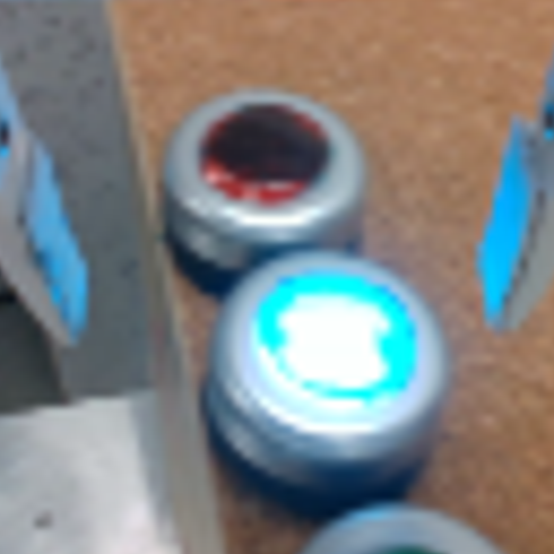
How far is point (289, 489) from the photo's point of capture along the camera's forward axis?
0.25 m

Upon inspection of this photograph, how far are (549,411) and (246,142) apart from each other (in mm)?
129

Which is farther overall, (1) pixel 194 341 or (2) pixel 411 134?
(2) pixel 411 134

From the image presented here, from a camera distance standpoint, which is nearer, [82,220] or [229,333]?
[229,333]

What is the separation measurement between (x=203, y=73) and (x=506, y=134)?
126 millimetres

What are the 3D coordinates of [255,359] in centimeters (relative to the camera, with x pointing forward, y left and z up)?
(24.3, 0.6, -2.2)

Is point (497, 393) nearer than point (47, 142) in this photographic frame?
Yes

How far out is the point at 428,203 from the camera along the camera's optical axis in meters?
0.34

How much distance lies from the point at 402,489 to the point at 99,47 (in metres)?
0.97

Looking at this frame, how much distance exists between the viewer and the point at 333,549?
0.22m

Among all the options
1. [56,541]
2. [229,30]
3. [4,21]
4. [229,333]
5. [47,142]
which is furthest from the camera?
[47,142]

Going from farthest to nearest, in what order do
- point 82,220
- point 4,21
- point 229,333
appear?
1. point 82,220
2. point 4,21
3. point 229,333

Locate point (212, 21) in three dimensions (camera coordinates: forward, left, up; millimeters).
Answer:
(399, 28, 112)

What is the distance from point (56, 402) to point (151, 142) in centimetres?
156.5

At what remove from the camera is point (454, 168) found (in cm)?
35.1

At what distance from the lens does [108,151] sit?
4.098ft

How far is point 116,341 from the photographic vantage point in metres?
1.58

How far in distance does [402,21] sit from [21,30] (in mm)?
776

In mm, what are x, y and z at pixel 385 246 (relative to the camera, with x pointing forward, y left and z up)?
(325, -39, 11)

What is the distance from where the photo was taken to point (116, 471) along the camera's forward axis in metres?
0.74

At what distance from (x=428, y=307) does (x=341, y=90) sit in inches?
5.70

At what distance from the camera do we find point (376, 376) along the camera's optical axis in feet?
0.79

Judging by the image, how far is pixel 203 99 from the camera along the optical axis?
0.37 metres
